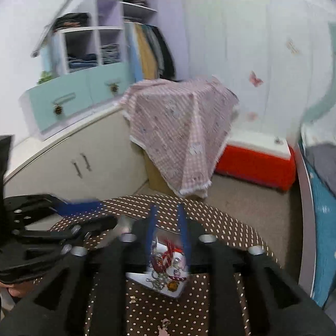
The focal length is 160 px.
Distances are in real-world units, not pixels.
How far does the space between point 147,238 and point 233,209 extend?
119.6cm

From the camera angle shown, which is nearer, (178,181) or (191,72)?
(178,181)

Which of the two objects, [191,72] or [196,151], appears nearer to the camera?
[196,151]

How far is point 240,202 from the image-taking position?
1.17 metres

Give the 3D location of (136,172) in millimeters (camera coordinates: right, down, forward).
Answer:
(-248, 33, 1227)

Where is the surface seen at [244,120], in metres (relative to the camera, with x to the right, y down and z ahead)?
(0.713, -0.451, 1.330)

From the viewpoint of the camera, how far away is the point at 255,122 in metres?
1.29

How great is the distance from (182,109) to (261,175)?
87.4 centimetres

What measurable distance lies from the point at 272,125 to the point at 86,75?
151.5 cm

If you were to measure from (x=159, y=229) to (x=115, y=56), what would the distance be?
117.1cm

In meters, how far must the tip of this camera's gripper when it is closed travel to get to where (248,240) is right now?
0.22

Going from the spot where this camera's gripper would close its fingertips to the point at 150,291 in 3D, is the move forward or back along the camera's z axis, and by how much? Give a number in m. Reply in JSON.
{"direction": "forward", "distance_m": 0.072}

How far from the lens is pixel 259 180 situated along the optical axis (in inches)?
47.61

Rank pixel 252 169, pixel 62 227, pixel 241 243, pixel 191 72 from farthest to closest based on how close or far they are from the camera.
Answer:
pixel 191 72 → pixel 252 169 → pixel 62 227 → pixel 241 243

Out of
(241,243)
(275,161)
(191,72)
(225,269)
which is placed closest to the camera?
(225,269)

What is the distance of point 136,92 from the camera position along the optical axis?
0.94 metres

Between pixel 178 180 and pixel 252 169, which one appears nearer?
pixel 178 180

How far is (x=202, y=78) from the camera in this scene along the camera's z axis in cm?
126.9

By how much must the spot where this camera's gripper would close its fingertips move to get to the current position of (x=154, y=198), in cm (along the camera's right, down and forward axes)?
(-3.0, 3.4, 24.6)

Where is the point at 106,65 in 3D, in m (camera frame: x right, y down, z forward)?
(-0.385, -0.653, 0.809)

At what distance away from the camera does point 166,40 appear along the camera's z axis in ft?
3.70

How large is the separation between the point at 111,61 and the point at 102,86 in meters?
0.23

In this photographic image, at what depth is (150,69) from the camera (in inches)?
40.51

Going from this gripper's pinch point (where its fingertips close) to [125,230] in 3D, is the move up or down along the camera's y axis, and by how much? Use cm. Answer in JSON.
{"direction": "down", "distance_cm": 6.7}

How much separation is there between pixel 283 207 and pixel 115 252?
4.675 ft

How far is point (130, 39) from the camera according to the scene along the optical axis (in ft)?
2.79

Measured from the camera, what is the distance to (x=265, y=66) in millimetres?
950
